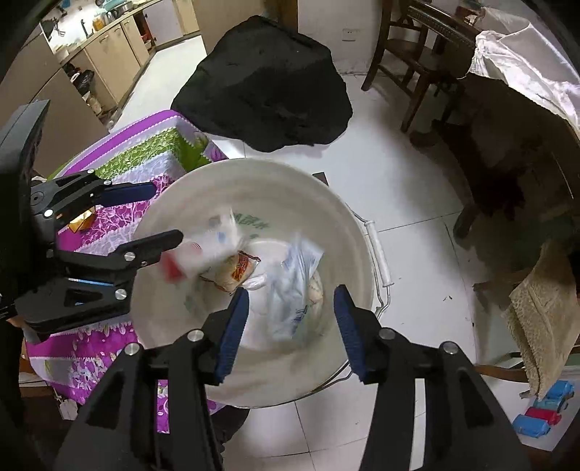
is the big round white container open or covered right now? open at the top
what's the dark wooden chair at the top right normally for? sitting on
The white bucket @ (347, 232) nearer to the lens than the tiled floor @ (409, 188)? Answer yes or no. yes
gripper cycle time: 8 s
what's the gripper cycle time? The gripper cycle time is 8 s.
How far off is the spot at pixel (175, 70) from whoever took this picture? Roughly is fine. 134 centimeters
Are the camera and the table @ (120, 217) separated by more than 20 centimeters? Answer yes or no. yes
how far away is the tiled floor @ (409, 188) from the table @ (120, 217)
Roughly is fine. 98 centimeters
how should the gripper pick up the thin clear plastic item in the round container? gently, with a light pinch
